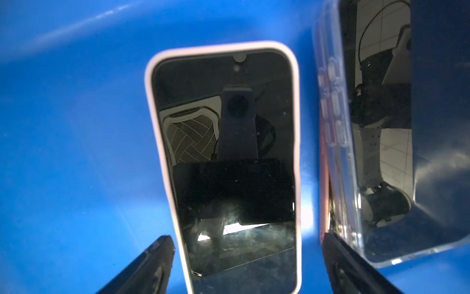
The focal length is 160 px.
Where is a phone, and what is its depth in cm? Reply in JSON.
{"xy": [222, 92], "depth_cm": 9.5}
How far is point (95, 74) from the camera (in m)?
0.096
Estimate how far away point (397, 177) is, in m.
0.117
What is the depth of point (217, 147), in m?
0.103
